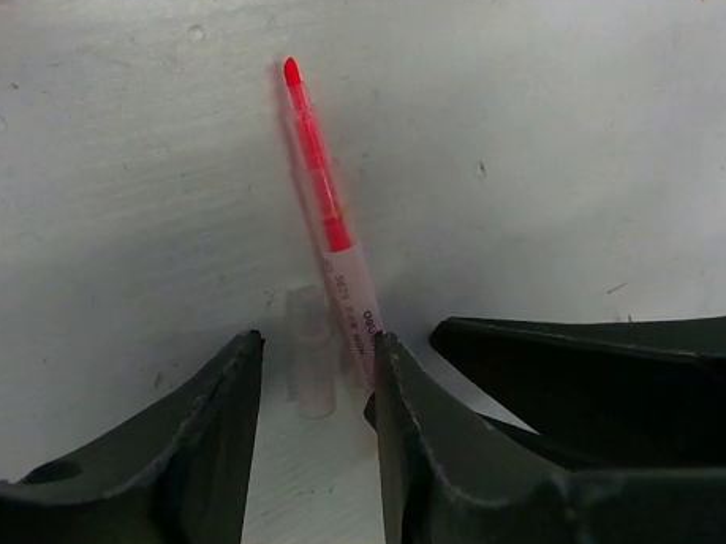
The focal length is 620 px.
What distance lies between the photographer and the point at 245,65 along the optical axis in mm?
131

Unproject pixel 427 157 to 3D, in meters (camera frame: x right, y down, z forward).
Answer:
(0.017, -0.031, 0.163)

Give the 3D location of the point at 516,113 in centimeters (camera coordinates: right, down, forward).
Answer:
(4.4, -4.5, 17.4)

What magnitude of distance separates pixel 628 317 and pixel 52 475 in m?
0.207

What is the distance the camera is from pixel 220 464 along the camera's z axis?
9.6 cm

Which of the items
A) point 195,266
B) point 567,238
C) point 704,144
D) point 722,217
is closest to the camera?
point 195,266

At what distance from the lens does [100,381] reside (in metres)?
0.137

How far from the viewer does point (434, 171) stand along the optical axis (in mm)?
165

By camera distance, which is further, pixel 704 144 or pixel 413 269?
pixel 704 144

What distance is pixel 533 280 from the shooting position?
0.198m

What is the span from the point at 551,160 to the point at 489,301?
4.7 centimetres

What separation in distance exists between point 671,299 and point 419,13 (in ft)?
0.521

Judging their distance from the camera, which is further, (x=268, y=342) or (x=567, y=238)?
(x=567, y=238)

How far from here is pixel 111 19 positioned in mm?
116

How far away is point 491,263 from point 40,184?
0.123m

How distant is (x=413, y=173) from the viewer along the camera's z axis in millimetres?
162

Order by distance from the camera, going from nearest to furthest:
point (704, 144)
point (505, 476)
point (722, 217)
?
point (505, 476), point (704, 144), point (722, 217)

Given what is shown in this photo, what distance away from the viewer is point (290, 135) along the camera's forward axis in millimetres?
141

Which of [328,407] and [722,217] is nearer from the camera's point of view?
[328,407]

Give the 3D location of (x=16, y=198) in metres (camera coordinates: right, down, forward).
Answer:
(-0.067, -0.014, 0.117)

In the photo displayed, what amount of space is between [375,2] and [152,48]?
0.175ft

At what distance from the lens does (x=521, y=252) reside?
191 millimetres

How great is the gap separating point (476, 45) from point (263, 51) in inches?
2.36
